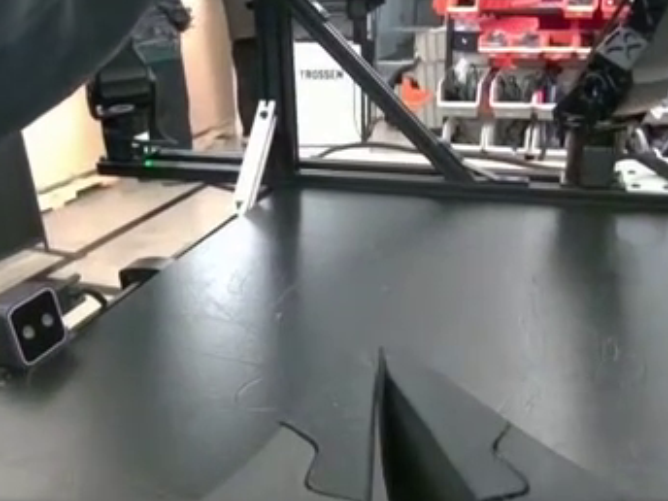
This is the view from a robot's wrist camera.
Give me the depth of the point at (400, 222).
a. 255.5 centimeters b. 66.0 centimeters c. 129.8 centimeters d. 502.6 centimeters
b
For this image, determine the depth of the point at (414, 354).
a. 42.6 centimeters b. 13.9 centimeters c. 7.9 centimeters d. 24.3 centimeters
a
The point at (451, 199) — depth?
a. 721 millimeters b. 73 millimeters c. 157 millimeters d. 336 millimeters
a
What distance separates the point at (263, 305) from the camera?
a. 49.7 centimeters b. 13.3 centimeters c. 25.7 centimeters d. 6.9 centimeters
a
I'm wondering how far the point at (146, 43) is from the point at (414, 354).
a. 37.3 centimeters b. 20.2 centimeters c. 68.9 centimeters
c
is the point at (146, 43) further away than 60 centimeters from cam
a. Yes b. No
a
